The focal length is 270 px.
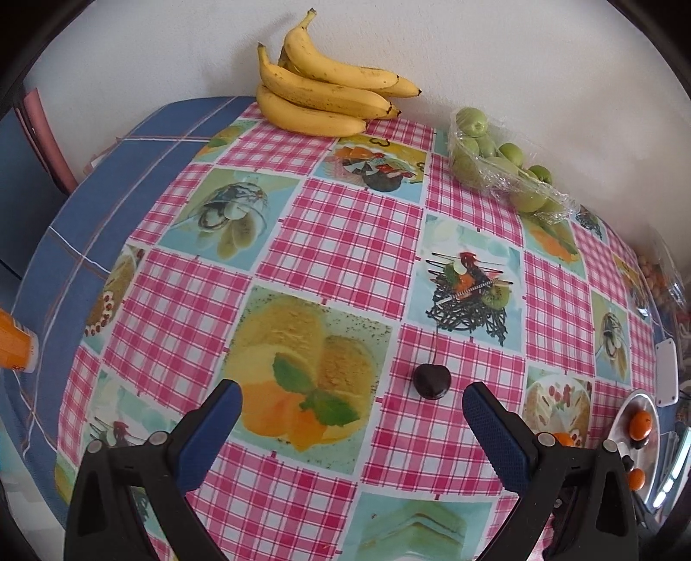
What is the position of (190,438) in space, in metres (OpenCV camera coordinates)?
(-0.050, 0.042, 0.064)

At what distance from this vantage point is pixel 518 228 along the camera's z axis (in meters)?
0.255

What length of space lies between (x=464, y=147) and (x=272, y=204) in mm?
205

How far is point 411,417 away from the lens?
17.4 centimetres

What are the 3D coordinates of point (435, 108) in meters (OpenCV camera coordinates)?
(0.127, -0.291, 0.299)

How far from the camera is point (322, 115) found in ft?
0.869

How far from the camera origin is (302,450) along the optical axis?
0.520 ft

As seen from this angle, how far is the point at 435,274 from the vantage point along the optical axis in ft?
0.726

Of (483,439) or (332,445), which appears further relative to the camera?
(332,445)

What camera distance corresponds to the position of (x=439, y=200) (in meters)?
0.254

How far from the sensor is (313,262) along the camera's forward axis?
0.215 meters

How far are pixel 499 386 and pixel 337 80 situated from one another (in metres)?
0.368

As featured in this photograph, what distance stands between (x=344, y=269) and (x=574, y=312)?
26.4 cm

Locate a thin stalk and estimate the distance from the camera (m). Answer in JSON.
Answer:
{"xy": [435, 348], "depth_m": 0.195}

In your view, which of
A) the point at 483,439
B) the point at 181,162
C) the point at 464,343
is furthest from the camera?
the point at 181,162

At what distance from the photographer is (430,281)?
21.8cm

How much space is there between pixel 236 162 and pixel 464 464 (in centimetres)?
37.4

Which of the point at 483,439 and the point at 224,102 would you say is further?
the point at 224,102
